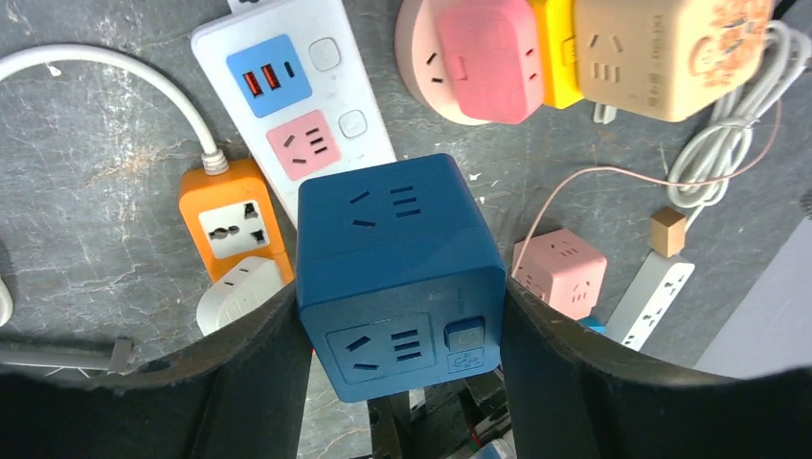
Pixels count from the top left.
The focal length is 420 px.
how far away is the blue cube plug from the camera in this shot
113 mm.
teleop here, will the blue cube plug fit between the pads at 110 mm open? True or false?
True.
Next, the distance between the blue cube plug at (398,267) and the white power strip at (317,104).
153 mm.
